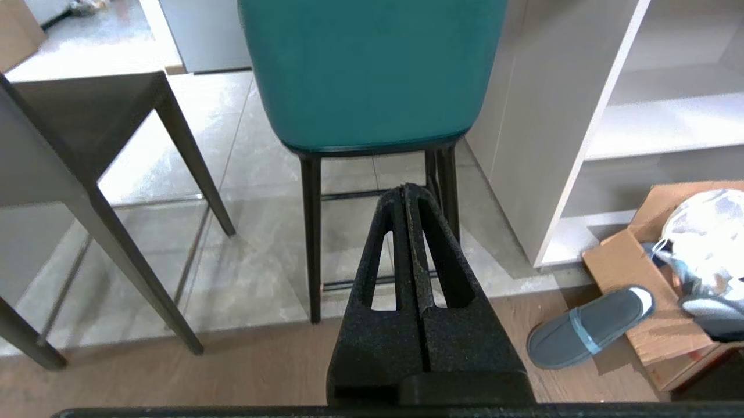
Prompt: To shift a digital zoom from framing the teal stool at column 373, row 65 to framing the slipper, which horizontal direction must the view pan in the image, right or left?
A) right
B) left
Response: A

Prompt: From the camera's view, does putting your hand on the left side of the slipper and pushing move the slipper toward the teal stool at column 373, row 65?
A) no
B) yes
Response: A

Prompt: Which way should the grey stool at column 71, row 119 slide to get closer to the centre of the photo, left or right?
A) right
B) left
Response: A

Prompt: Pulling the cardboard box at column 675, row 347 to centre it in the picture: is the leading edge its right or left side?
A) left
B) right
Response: A

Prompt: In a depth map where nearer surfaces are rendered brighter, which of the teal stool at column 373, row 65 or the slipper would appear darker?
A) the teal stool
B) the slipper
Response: B

